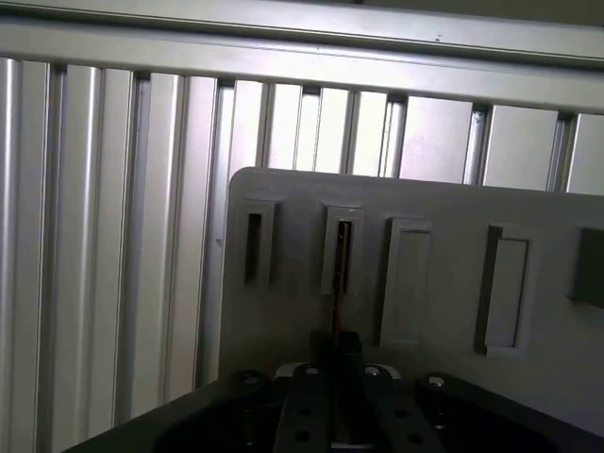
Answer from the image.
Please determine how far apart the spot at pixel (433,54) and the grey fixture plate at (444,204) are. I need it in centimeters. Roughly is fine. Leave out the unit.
7
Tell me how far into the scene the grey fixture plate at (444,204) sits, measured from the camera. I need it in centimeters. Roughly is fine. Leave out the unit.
17
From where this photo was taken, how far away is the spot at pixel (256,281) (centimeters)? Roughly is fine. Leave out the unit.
17
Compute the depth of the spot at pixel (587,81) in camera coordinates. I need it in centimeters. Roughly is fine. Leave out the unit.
17
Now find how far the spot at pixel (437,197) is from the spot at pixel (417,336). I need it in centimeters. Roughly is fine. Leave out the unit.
6
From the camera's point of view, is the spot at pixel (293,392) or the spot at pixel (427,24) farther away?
spot at pixel (427,24)
